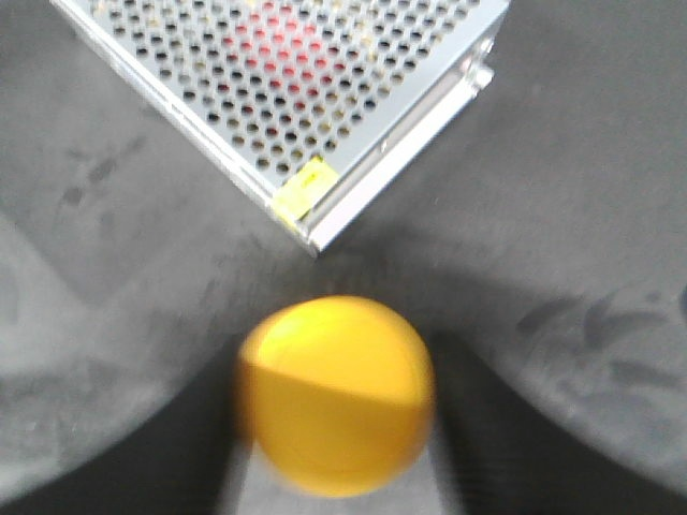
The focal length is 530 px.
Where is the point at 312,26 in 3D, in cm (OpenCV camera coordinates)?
(-1.0, -7.0, 17.6)

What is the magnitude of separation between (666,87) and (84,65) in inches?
9.13

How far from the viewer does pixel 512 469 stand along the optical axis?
0.080 meters

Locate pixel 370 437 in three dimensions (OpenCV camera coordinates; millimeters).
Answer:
(5, 40, 109)

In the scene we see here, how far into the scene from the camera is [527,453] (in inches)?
2.94

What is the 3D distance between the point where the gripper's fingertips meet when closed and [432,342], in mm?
77

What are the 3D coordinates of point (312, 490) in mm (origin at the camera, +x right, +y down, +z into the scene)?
(-6, 51, 108)

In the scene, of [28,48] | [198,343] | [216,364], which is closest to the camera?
[216,364]

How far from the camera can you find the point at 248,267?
197 millimetres

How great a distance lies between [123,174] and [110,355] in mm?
68

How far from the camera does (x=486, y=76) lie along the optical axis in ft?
0.688

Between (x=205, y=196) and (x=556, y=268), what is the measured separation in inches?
5.26

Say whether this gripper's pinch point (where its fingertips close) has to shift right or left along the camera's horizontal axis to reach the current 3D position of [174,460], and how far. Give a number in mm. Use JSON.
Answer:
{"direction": "left", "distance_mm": 23}

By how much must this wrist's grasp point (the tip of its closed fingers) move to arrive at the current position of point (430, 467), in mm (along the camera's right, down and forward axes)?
(29, 47, 61)

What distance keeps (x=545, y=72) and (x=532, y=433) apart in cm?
17.4

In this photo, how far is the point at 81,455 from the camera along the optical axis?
0.600ft

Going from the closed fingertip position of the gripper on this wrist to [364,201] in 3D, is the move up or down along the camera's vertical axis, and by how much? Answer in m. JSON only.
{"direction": "up", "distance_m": 0.044}

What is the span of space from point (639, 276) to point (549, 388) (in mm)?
53

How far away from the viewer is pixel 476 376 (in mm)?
97

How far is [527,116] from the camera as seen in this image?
210mm

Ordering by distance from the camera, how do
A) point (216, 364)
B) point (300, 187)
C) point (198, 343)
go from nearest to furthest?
point (216, 364) < point (300, 187) < point (198, 343)

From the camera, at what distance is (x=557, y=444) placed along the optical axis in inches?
2.98

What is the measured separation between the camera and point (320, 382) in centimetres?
11.1

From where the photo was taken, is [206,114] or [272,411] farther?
[206,114]

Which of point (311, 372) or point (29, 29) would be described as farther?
point (29, 29)

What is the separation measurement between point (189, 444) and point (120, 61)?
0.139m

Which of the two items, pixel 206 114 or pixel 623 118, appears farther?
pixel 623 118
